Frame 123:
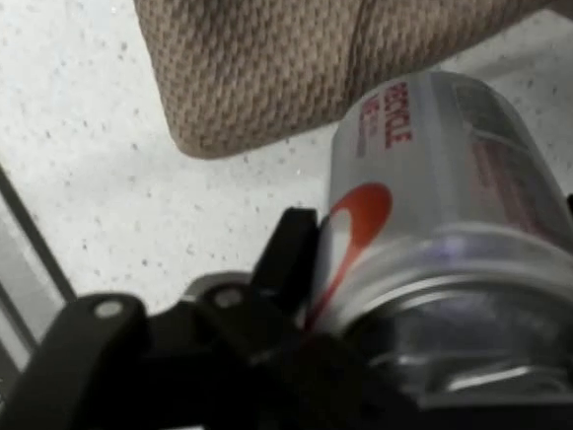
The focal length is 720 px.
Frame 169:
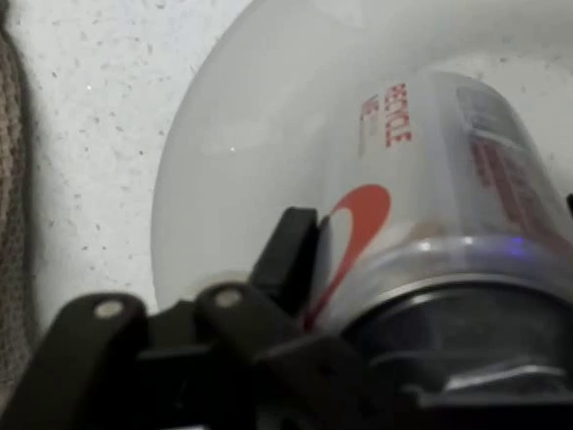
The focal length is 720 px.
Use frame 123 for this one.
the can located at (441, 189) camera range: 14 centimetres.
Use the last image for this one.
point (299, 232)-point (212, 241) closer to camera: Point (299, 232).
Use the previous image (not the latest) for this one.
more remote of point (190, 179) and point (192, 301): Point (190, 179).
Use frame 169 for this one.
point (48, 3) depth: 29 centimetres.
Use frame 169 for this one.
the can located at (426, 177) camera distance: 14 centimetres.
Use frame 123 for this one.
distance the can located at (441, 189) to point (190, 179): 19 centimetres.
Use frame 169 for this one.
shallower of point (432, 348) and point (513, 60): Point (432, 348).
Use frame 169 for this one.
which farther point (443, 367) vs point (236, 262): Point (236, 262).
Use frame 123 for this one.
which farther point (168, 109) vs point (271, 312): Point (168, 109).
